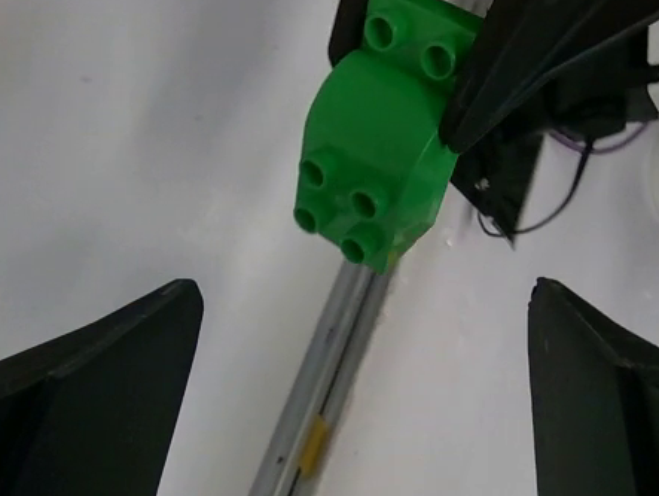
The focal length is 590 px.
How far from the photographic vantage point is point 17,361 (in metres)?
0.097

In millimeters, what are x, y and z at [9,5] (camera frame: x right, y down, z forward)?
(-152, -116, 282)

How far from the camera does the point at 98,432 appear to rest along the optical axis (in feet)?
0.334

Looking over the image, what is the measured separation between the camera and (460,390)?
480 millimetres

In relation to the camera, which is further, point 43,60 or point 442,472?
point 442,472

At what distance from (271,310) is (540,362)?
10.19 inches

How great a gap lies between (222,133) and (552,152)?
0.372 metres

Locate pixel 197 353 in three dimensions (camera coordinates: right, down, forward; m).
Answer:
(-0.075, 0.060, 0.340)

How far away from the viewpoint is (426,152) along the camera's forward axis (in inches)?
5.33

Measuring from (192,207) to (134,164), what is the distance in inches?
1.57

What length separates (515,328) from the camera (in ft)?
1.746

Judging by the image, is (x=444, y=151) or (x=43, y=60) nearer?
(x=444, y=151)

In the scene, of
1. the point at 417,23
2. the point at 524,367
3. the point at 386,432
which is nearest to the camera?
the point at 417,23

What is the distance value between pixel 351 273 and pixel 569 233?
30.2cm

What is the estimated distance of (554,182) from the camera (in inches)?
22.91

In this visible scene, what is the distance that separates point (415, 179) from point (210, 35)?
254 mm

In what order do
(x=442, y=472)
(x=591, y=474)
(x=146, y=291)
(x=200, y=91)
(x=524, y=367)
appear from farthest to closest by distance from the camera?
(x=524, y=367), (x=442, y=472), (x=200, y=91), (x=146, y=291), (x=591, y=474)

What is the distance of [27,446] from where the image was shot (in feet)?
0.269

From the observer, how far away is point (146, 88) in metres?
0.324

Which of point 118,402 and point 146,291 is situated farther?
point 146,291

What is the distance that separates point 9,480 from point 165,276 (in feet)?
0.838

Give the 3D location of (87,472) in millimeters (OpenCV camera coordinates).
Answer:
(-39, 37, 98)

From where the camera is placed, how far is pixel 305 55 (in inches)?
15.45
